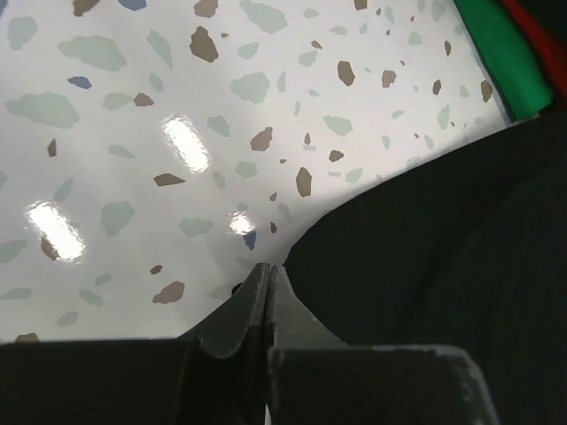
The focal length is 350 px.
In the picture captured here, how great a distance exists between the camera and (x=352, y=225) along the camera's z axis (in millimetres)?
259

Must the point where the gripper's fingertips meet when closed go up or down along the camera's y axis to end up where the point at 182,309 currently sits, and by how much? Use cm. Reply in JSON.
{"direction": "down", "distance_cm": 3.6}

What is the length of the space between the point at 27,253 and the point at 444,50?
1.130 ft

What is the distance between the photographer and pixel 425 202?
281mm

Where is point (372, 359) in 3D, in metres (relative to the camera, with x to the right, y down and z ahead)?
(0.008, 0.014, 0.032)

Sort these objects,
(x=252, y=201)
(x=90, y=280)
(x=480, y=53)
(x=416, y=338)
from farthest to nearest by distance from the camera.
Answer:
(x=480, y=53) → (x=416, y=338) → (x=252, y=201) → (x=90, y=280)

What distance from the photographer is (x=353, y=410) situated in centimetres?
3.0

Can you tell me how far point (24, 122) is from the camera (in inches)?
7.55

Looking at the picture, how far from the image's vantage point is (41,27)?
0.194 metres

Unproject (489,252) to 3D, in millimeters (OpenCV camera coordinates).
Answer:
(174, 32, 297)

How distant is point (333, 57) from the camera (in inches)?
10.22

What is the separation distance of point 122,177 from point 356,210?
0.162 metres

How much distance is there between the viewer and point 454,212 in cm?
28.7

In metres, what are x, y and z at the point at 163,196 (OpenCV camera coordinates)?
(-0.080, -0.012, 0.218)

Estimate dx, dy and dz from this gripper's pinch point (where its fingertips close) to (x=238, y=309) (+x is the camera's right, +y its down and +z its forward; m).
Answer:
(-0.006, 0.001, -0.054)

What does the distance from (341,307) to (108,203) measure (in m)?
0.170

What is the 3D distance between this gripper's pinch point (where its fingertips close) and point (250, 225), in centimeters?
9.3

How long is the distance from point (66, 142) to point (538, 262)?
386mm

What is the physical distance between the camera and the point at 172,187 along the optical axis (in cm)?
22.0

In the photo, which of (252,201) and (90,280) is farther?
(252,201)

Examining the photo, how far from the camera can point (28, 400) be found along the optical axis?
30 mm

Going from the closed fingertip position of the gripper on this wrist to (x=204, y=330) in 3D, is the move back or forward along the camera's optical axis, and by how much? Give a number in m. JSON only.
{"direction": "back", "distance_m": 0.068}

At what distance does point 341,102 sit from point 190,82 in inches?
4.36

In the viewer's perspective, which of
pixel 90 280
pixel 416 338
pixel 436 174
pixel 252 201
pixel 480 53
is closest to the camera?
pixel 90 280

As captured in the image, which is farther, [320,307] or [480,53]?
[480,53]

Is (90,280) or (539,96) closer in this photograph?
(90,280)

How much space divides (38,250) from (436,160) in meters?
0.291
